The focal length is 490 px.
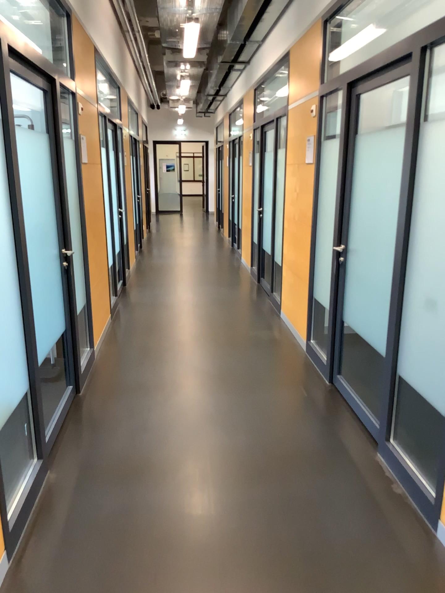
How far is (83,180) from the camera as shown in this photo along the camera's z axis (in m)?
3.87

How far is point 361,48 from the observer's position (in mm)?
3943

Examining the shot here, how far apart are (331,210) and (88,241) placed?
1.96m

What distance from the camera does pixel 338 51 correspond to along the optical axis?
4.15m

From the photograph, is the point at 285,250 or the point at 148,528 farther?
the point at 285,250

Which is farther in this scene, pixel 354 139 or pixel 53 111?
pixel 354 139

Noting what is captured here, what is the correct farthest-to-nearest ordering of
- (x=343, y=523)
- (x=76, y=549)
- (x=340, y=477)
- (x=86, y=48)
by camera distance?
(x=86, y=48) → (x=340, y=477) → (x=343, y=523) → (x=76, y=549)

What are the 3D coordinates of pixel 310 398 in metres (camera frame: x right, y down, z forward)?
(0.61, 0.75, 3.39)

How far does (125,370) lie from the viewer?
3.83 metres

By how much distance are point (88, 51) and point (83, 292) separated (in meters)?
1.97

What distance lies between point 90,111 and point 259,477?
3.11m

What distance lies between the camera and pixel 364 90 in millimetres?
2885

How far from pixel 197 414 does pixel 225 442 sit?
1.22ft

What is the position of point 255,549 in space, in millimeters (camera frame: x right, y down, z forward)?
(139, 1081, 2049)

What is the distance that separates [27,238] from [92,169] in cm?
77

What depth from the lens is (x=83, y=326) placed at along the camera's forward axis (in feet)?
12.9

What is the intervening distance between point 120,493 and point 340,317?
1903mm

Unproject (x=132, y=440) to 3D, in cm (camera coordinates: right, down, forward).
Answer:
(-52, 88, 286)

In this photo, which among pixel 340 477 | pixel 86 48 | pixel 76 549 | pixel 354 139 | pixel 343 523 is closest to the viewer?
pixel 76 549

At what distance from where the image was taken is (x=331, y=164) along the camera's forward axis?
10.9 feet

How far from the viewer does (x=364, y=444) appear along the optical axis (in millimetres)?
2818

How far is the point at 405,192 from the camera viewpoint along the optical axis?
234 cm

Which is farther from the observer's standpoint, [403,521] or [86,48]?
[86,48]
